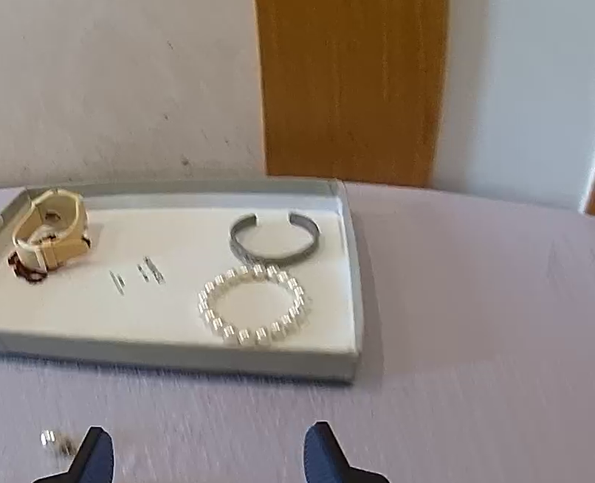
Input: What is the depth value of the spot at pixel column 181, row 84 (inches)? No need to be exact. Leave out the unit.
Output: 16
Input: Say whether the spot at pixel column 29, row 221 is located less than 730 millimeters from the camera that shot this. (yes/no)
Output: Yes
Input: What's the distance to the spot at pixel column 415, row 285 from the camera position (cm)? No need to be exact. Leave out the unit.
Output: 32
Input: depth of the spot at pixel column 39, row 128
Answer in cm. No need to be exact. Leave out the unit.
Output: 43
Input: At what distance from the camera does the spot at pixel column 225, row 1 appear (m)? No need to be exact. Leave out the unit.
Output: 0.36
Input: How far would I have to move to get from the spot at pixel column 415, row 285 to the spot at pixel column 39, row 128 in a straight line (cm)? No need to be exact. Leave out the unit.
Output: 41
